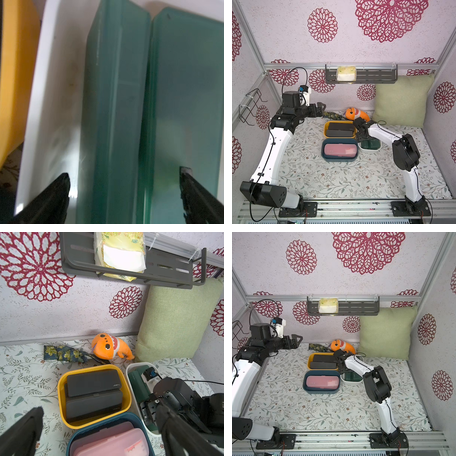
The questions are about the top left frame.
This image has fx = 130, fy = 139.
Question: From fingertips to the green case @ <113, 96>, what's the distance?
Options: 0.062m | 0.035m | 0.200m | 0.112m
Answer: 0.062m

